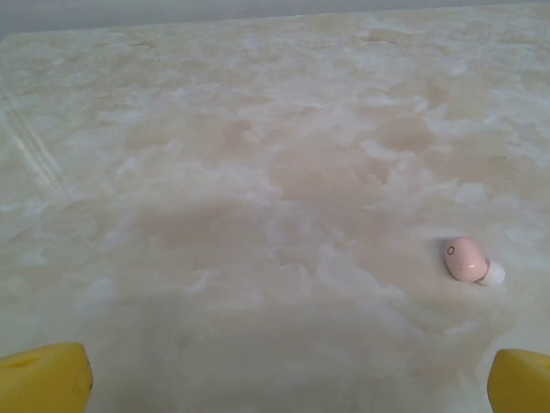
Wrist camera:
The z-distance from the camera to the table at pixel column 271, row 125 is 27.6 centimetres.
Of the pink earbud at pixel column 468, row 261 and pixel column 452, row 174, the camera is farther from pixel column 452, row 174.
The camera is separated from pixel column 248, row 167 by 24.8 centimetres.
Relative to the camera, pixel column 247, row 208 sits at a depth of 22.4 centimetres.
The distance from the camera to pixel column 379, row 172 is 23.6 centimetres.
From where the picture was taken, pixel column 490, row 40 is about 34.1 centimetres away.
